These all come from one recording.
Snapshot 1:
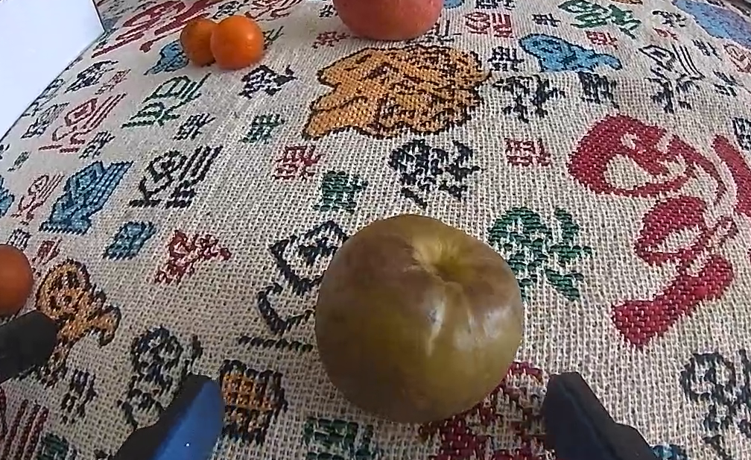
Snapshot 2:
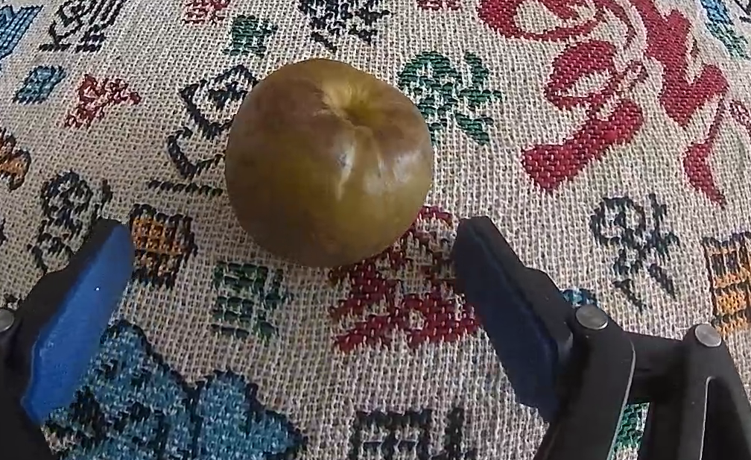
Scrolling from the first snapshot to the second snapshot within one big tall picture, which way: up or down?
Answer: Down
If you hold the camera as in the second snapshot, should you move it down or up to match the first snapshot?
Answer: Up
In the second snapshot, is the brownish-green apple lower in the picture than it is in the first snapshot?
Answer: No
